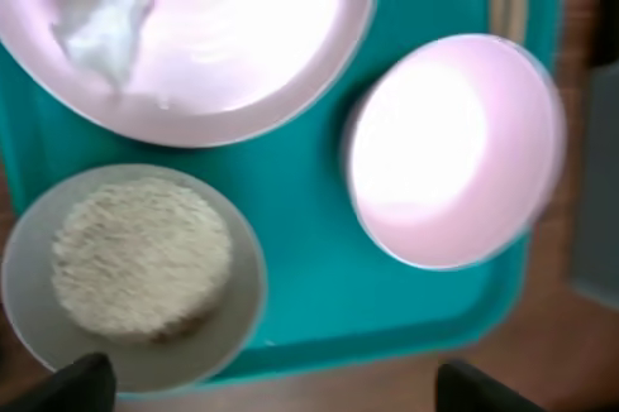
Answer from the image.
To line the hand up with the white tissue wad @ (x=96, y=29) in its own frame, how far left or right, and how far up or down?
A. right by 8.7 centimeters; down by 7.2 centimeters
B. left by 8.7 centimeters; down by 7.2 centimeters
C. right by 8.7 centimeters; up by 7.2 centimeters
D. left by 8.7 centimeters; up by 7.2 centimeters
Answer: D. left by 8.7 centimeters; up by 7.2 centimeters
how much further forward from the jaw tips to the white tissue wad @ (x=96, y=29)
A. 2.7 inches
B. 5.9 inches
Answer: B. 5.9 inches
